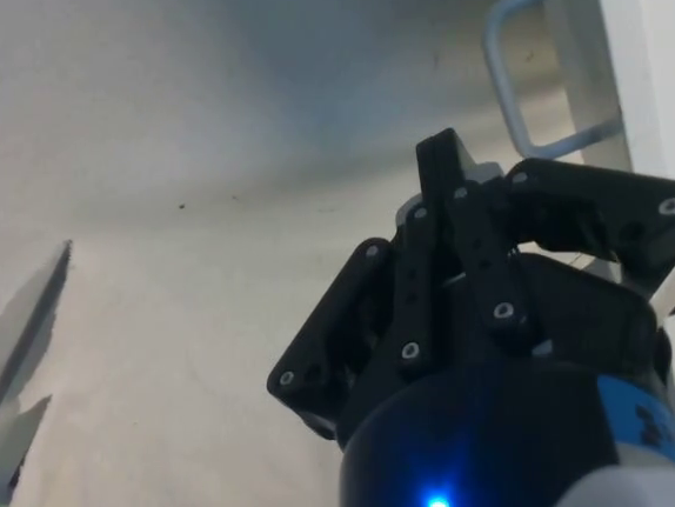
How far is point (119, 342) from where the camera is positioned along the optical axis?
1.599ft

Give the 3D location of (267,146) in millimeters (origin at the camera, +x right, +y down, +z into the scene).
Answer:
(-45, -68, 460)

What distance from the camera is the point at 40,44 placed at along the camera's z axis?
380 mm

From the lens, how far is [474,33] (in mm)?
481

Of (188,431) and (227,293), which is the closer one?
(227,293)

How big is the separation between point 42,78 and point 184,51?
7.6 centimetres

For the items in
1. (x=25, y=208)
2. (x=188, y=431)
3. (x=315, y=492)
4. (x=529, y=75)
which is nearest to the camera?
(x=25, y=208)

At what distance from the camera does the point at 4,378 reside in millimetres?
469

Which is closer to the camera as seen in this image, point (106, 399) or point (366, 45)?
point (366, 45)

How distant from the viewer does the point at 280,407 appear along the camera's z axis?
580 millimetres

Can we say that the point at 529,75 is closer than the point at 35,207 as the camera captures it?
No

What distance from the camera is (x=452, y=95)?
1.635ft

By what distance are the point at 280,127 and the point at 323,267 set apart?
0.117 metres

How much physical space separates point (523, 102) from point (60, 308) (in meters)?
0.350

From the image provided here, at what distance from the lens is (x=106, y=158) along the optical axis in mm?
423

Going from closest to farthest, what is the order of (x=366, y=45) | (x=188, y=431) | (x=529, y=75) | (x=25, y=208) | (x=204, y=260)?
(x=25, y=208), (x=366, y=45), (x=204, y=260), (x=529, y=75), (x=188, y=431)

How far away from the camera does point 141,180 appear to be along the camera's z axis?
438 millimetres

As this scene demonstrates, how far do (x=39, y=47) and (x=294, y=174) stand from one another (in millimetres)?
168

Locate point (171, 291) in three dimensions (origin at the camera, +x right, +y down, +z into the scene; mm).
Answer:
(-112, 25, 484)

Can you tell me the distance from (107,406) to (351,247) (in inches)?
8.12

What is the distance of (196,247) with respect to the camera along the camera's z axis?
1.560ft

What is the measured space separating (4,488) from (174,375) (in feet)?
0.457

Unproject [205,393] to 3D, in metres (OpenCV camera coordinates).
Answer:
(-0.100, 0.106, 0.541)
